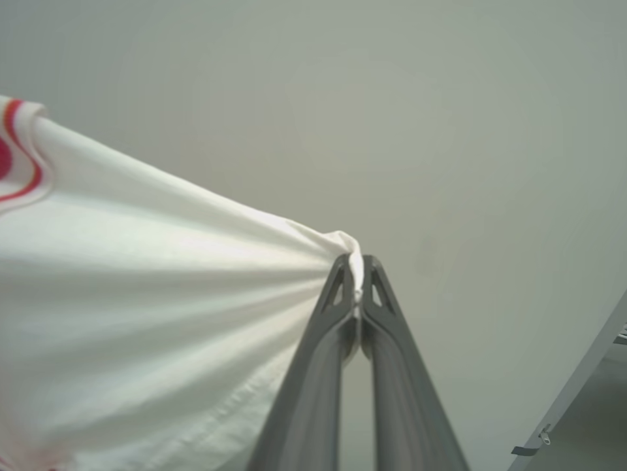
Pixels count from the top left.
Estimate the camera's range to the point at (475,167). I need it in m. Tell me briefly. Close to 0.275 m.
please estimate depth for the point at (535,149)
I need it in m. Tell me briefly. I'd estimate 0.253 m.
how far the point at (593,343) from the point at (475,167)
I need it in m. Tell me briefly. approx 0.242 m
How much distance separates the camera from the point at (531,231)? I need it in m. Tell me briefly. The point at (531,231) sits about 0.284 m away.
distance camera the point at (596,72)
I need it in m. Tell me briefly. About 0.221 m.
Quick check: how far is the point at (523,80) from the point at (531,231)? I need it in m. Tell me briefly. Approximately 0.136 m.
